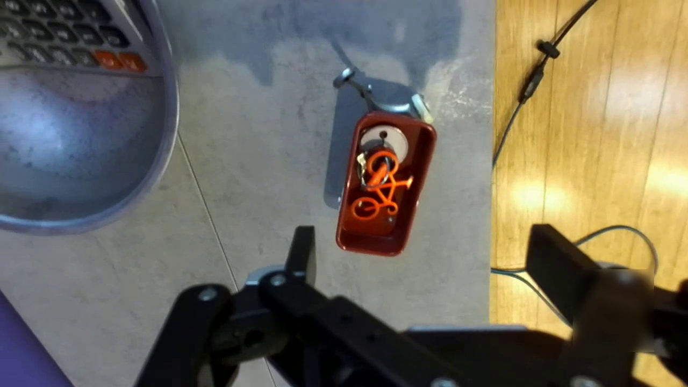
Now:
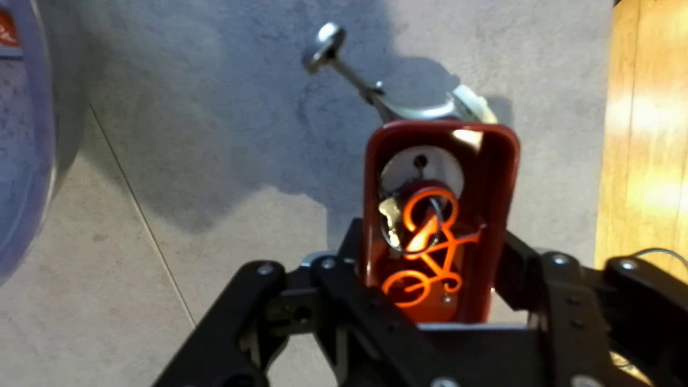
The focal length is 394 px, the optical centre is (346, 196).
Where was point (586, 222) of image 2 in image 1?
[484, 192]
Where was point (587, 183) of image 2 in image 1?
[483, 166]
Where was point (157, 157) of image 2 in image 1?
[206, 137]
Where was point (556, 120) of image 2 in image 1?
[462, 125]
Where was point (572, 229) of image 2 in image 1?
[475, 196]
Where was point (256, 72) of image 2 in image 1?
[273, 86]
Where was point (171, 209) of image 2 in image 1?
[212, 171]
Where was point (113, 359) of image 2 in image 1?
[165, 274]
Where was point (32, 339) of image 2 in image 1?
[111, 257]
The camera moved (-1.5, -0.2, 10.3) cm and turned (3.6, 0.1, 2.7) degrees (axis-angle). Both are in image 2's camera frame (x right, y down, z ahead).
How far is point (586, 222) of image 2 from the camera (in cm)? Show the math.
Match in image 1: (484, 192)
Lens distortion: small
Without the rotation = (484, 192) rotated by (-3.6, -0.1, -2.7) degrees = (484, 210)
Parallax in x = 484 - 586 = -102 px
Pixels from centre = 484 - 346 = 138 px
Depth = (focal length * move right - pixels from centre * move ahead) / parallax = (394 * (-1.5) - 138 * 10.3) / (-102) = (-591 - 1421.4) / (-102) = -2012.4 / (-102) = 19.7 cm
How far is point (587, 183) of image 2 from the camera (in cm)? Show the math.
Match in image 1: (483, 166)
Lens distortion: small
Without the rotation = (483, 166) rotated by (-3.6, -0.1, -2.7) degrees = (481, 184)
Parallax in x = 481 - 587 = -106 px
Pixels from centre = 481 - 346 = 135 px
Depth = (focal length * move right - pixels from centre * move ahead) / parallax = (394 * (-1.5) - 135 * 10.3) / (-106) = (-591 - 1390.5) / (-106) = -1981.5 / (-106) = 18.7 cm
